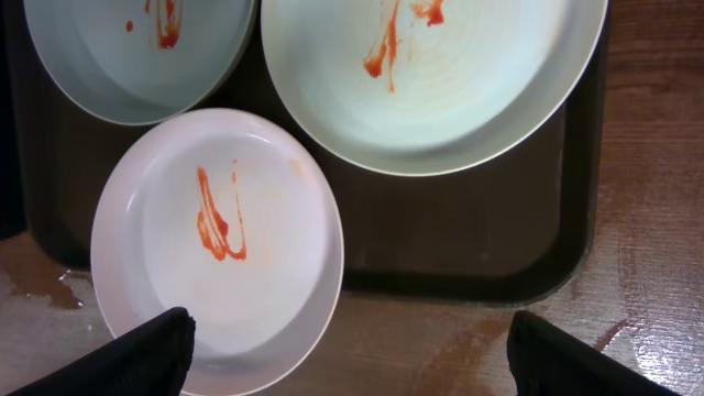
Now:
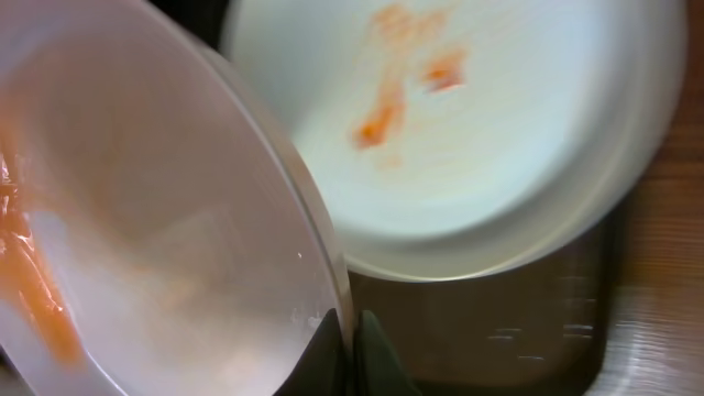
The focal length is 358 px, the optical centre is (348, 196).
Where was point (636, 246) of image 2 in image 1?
[606, 148]
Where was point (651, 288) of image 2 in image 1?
[620, 184]
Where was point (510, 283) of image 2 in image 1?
[498, 184]
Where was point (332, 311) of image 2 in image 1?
on the gripper
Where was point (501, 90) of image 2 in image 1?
[485, 22]
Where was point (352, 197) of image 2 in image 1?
[365, 117]
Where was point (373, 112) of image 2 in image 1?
[381, 47]
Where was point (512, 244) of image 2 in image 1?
[493, 144]
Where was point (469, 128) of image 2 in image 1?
[459, 55]
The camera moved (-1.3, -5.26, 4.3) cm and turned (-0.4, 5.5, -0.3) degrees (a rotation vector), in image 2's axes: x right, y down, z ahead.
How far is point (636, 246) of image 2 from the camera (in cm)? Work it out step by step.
In image 1: (606, 148)
Lens distortion: small
With the camera's turn undone = (606, 148) rotated by (0.4, -5.5, 0.3) degrees = (557, 150)
Disparity in y = 150 − 246 = -96 px
Pixels from centre = 150 − 196 = -46 px
Depth = (focal length × move down − pixels from centre × move ahead) ÷ disparity = (358 × (-5.26) − (-46) × 4.3) ÷ (-96) = (-1883.08 − (-197.8)) ÷ (-96) = -1685.28 ÷ (-96) = 17.6 cm
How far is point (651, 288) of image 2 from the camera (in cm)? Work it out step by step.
In image 1: (620, 184)
Lens distortion: small
With the camera's turn undone = (620, 184) rotated by (0.4, -5.5, 0.3) degrees = (569, 184)
Disparity in y = 184 − 288 = -104 px
Pixels from centre = 184 − 196 = -12 px
Depth = (focal length × move down − pixels from centre × move ahead) ÷ disparity = (358 × (-5.26) − (-12) × 4.3) ÷ (-104) = (-1883.08 − (-51.6)) ÷ (-104) = -1831.48 ÷ (-104) = 17.6 cm
